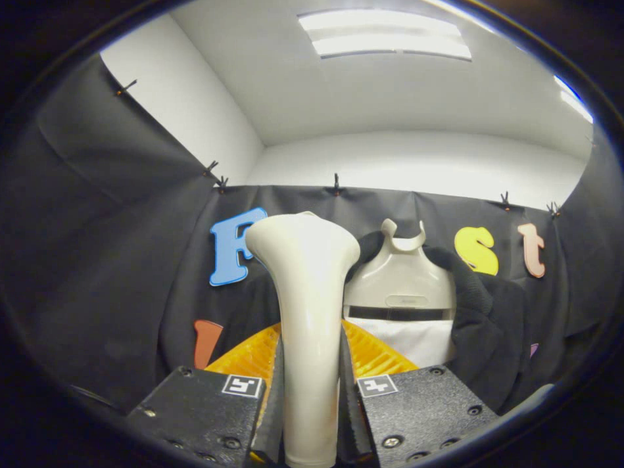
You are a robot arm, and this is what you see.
Question: How much distance separates the camera from the spot at pixel (212, 188)? (in inches) Answer in a sentence.
Answer: The distance between the camera and the spot at pixel (212, 188) comes out to 35.8 inches.

Question: what depth is the spot at pixel (174, 236) at
(in inches) Answer in a sentence.
Answer: The z-distance from the camera to the spot at pixel (174, 236) is 26.0 inches.

Question: Report the depth value at the spot at pixel (172, 288). (in inches) Answer in a sentence.
Answer: The depth of the spot at pixel (172, 288) is 22.9 inches.

Question: Estimate the distance that separates the spot at pixel (351, 187) and the garment steamer seen at (308, 307). (in inches) Answer in a sentence.
Answer: The distance separating the spot at pixel (351, 187) and the garment steamer seen at (308, 307) is roughly 32.9 inches.

Question: How far does the camera sit from the garment steamer seen at (308, 307)? (in inches) Answer in a sentence.
Answer: Measured from the camera, the garment steamer seen at (308, 307) is 4.4 inches away.

Question: Distance between the spot at pixel (174, 236) and the spot at pixel (172, 288) please
(in inches) Answer in a sentence.
Answer: Measured point to point, the spot at pixel (174, 236) and the spot at pixel (172, 288) are 8.6 inches apart.

Question: How far does the camera sit from the spot at pixel (405, 158)? (in inches) Answer in a sentence.
Answer: In camera coordinates, the spot at pixel (405, 158) has a depth of 49.9 inches.

